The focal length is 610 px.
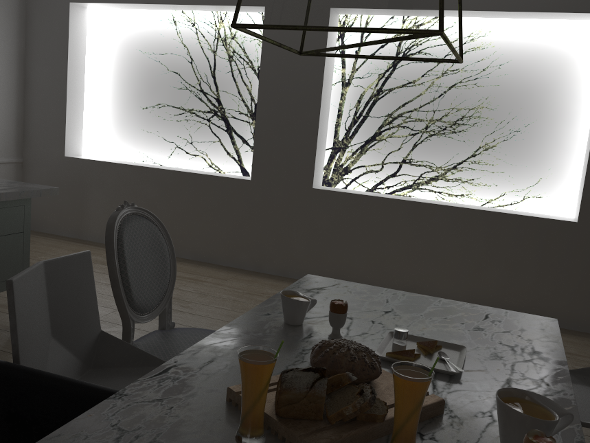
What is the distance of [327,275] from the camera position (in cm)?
446

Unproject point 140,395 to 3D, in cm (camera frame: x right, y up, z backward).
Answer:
(-30, -34, -119)

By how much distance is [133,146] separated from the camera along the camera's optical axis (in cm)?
537

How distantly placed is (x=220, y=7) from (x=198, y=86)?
29.4 inches

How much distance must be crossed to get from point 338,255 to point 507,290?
1.16 meters

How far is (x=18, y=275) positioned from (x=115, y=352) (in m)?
0.42

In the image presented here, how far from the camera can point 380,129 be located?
462 cm

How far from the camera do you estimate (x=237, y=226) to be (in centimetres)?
467

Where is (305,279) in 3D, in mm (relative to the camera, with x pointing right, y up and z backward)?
(37, -211, -2224)

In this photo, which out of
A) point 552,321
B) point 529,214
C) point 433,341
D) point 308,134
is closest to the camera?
point 433,341

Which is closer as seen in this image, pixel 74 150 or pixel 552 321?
pixel 552 321

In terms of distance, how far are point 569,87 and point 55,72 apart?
13.1 feet

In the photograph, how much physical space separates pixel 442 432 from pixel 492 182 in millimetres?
3484

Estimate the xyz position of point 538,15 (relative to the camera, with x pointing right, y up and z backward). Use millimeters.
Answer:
(1535, 1302, -3889)

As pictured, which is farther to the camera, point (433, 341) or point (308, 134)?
point (308, 134)

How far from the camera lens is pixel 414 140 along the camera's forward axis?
4.54 metres

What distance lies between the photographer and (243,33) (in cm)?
490

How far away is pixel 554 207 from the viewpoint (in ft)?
14.0

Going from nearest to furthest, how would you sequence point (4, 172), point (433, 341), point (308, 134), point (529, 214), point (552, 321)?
point (433, 341) < point (552, 321) < point (529, 214) < point (308, 134) < point (4, 172)

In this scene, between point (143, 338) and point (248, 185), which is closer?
point (143, 338)

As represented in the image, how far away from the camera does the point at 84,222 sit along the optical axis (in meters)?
5.16

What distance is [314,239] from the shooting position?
14.7ft

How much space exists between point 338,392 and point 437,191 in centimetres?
355
